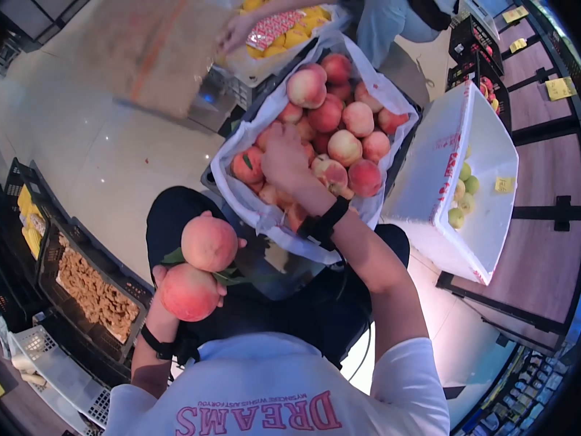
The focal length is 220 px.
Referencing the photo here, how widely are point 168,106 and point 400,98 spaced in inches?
21.93

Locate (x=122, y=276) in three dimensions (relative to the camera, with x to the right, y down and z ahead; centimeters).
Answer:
(-56.0, 20.9, 58.2)

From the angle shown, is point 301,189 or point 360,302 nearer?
point 301,189

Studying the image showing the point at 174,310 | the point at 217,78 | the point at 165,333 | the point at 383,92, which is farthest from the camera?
the point at 217,78

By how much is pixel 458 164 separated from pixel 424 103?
1.687 feet

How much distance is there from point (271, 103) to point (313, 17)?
493 mm

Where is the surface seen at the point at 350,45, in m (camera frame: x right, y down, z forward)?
(0.144, -0.381, 0.377)

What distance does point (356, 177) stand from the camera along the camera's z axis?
451 millimetres

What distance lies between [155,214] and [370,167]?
1.583ft

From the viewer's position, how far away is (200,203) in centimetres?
49.4

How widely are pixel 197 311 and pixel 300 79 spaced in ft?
1.409

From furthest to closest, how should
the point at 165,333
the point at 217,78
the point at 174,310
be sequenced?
the point at 217,78 > the point at 165,333 > the point at 174,310

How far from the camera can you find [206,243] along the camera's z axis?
0.251 m

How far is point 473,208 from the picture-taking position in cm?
73.3

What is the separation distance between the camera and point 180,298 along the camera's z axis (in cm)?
22.7

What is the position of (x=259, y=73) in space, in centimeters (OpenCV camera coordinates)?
(-7.1, -36.0, 47.1)

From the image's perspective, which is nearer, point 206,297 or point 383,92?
point 206,297

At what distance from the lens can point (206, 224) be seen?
0.263 metres

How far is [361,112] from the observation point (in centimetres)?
43.4

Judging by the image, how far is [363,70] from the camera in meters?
0.405

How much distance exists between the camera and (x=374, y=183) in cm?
44.0

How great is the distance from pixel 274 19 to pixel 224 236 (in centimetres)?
69.8
